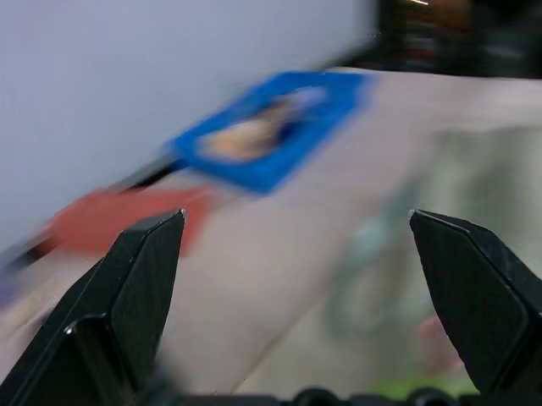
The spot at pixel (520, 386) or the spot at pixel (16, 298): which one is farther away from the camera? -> The spot at pixel (16, 298).
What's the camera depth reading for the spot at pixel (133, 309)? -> 6.6 centimetres.
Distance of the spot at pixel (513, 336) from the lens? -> 6.2 centimetres.
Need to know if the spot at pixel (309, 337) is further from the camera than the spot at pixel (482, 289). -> Yes.
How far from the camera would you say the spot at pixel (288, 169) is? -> 53.2 centimetres.
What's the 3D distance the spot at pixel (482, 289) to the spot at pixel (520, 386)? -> 1.8 centimetres.
